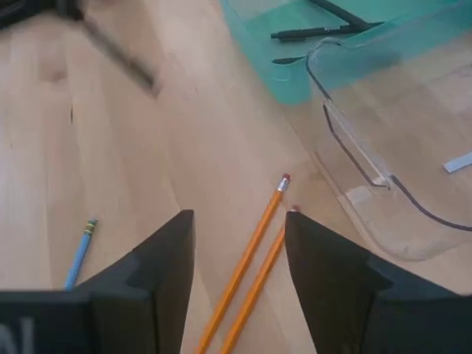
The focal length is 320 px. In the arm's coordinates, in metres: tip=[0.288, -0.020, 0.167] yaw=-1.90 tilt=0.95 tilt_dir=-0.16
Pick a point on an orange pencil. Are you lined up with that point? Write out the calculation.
Orange pencil: pixel (267, 215)
Where the gripper would land, going straight down: (277, 315)
Offset right in the picture: about 0.001 m
Offset up in the picture: about 0.085 m
Picture right, in the arm's axes = (cos(yaw), sin(yaw)) = (cos(-1.90), sin(-1.90)) = (-0.323, -0.946)
Picture up, in the arm's axes = (-sin(yaw), cos(yaw)) = (0.946, -0.323)
Move = offset right * picture right + offset up * picture up = 0.001 * (-0.323, -0.946) + 0.085 * (0.946, -0.323) = (0.080, -0.028) m
New position = tip + move = (0.288, -0.020) + (0.080, -0.028) = (0.368, -0.048) m
Distance to move = sqrt(0.080^2 + (-0.028)^2) = 0.085 m
Lined up (within 0.02 m)? 0.085 >= 0.02, so no
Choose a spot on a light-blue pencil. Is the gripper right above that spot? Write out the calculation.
Light-blue pencil: pixel (88, 231)
Where the gripper would land, going straight down: (277, 315)
Offset right in the picture: about -0.179 m
Offset up in the picture: about 0.084 m
Picture right, in the arm's axes = (cos(yaw), sin(yaw)) = (cos(-1.90), sin(-1.90)) = (-0.323, -0.946)
Picture up, in the arm's axes = (-sin(yaw), cos(yaw)) = (0.946, -0.323)
Move = offset right * picture right + offset up * picture up = -0.179 * (-0.323, -0.946) + 0.084 * (0.946, -0.323) = (0.137, 0.142) m
New position = tip + move = (0.288, -0.020) + (0.137, 0.142) = (0.425, 0.122) m
Distance to move = sqrt(0.137^2 + 0.142^2) = 0.197 m
Lined up (within 0.02 m)? 0.197 >= 0.02, so no
